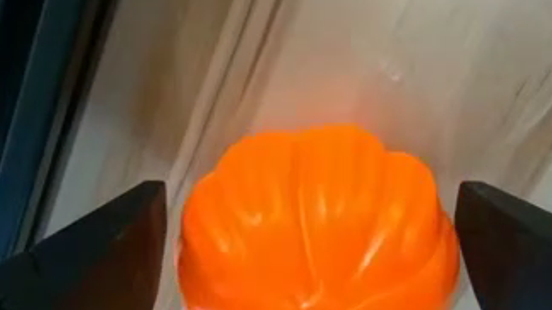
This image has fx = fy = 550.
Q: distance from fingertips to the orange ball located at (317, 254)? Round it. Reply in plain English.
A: Distance from the claw tips to the orange ball located at (317, 254) is estimated at 0.02 metres.
